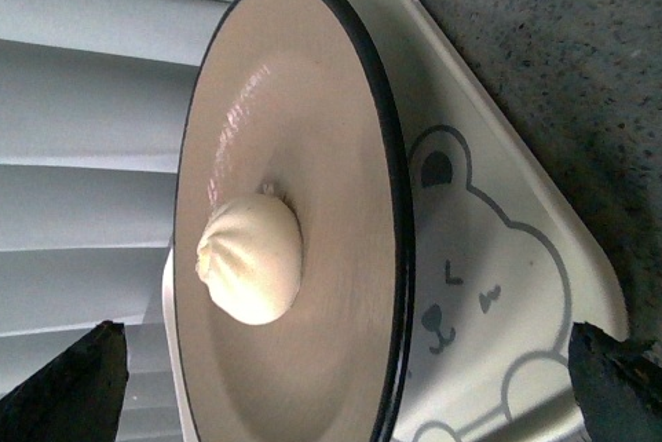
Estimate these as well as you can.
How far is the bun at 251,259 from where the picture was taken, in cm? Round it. The bun at 251,259 appears at a camera distance of 22 cm.
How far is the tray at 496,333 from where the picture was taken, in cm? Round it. The tray at 496,333 appears at a camera distance of 17 cm.
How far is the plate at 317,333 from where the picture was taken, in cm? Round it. The plate at 317,333 appears at a camera distance of 22 cm.
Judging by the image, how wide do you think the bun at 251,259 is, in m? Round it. The true width of the bun at 251,259 is 0.05 m.
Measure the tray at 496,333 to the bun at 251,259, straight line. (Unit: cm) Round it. A string stretched from the tray at 496,333 to the bun at 251,259 would measure 10 cm.
